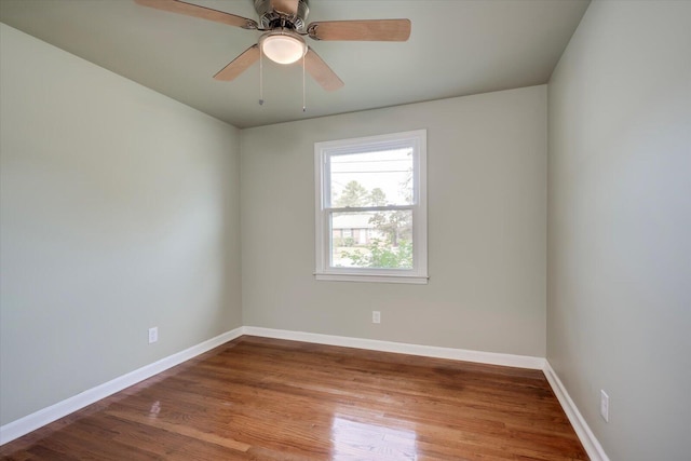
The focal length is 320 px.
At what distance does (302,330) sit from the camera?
11.6ft

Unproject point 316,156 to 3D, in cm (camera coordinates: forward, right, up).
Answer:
(345, -31, 81)

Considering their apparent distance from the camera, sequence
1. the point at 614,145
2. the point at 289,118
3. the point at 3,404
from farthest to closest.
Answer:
the point at 289,118 > the point at 3,404 > the point at 614,145

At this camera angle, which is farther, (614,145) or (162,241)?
(162,241)

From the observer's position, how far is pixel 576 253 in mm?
1969

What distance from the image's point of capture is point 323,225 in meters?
3.45

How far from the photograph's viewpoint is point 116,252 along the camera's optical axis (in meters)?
2.45

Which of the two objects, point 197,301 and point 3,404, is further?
point 197,301

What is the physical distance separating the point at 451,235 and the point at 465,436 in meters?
1.63

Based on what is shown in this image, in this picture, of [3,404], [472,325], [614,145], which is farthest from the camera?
[472,325]

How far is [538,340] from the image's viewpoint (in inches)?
109

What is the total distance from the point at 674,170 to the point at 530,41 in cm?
145

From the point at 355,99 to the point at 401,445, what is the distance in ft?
8.91

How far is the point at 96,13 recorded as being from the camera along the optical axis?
1798 mm

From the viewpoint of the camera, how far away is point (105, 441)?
187cm

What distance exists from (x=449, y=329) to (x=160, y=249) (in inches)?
108

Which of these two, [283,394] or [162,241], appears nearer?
[283,394]

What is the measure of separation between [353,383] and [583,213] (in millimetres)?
1998

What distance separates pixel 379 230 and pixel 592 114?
194cm

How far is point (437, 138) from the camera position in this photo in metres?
3.00

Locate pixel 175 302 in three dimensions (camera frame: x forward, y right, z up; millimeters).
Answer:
(2957, -1580, -672)

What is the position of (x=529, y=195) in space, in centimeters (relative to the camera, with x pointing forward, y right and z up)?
(275, 159, 30)

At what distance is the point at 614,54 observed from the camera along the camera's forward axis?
4.79 feet
